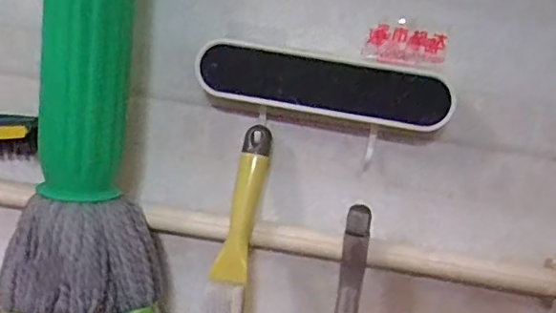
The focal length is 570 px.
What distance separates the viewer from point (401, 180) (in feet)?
1.769

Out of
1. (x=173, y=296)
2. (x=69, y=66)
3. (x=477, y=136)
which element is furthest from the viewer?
(x=173, y=296)

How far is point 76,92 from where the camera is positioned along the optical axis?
1.535 feet

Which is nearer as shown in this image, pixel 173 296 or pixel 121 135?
pixel 121 135

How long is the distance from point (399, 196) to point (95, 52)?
30.3 cm

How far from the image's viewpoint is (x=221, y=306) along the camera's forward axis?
20.02 inches

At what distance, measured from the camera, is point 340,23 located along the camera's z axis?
0.521m

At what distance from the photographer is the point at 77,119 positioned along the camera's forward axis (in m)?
0.471

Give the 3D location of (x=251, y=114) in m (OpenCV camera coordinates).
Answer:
(-0.025, -0.041, 0.546)

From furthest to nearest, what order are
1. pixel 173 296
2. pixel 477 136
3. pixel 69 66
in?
1. pixel 173 296
2. pixel 477 136
3. pixel 69 66

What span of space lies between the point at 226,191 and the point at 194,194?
34 millimetres

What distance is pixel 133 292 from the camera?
0.507m

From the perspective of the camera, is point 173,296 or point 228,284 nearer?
point 228,284

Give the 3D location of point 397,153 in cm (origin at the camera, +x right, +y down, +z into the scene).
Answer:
(11.1, -0.3, 52.8)

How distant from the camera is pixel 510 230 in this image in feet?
1.769

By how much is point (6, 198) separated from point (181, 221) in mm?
201

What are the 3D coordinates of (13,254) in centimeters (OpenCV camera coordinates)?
(-22.8, 8.4, 49.3)

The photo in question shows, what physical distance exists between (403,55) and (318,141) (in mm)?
111

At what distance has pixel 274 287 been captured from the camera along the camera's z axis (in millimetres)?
596

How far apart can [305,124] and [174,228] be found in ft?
0.530

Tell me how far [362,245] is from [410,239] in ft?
0.211

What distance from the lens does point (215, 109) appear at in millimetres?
554

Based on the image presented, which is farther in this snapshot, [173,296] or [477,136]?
[173,296]
